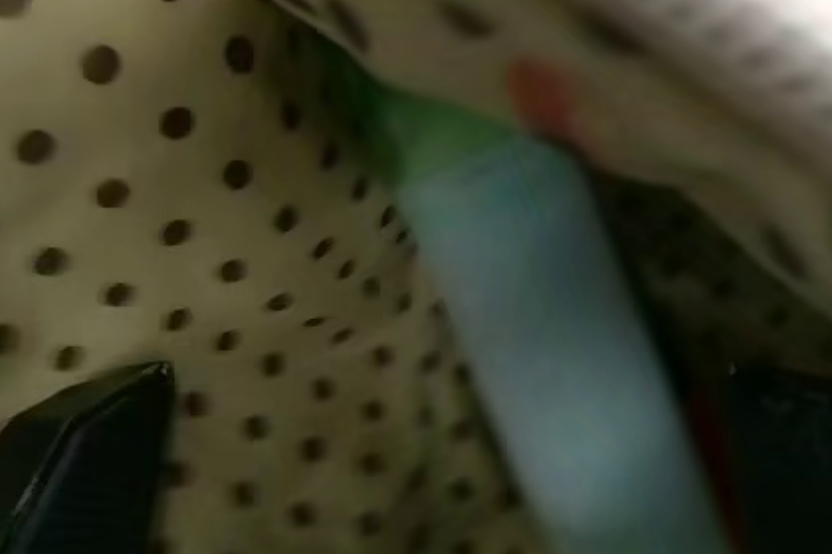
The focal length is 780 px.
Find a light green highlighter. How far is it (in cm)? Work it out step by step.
Pixel: (496, 204)
Edge pixels: (469, 358), (625, 285)
Apparent size = √((625 − 469)² + (358 − 285)²) = 172 px
Real size ≈ 2.2 cm
Depth = focal length × real size / apparent size = 780 × 2.2 / 172 = 10.0 cm
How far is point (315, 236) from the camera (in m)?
0.103
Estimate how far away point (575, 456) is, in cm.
10.1
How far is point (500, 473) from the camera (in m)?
0.115
